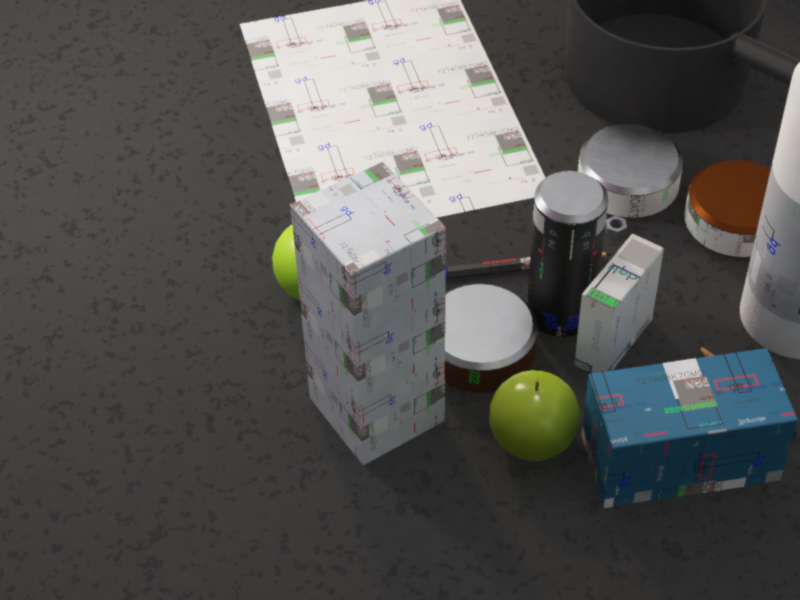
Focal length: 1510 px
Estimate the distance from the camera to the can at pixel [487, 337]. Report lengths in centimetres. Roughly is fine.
113
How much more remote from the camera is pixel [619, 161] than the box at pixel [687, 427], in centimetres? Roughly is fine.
23
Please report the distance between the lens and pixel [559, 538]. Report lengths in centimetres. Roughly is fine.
105
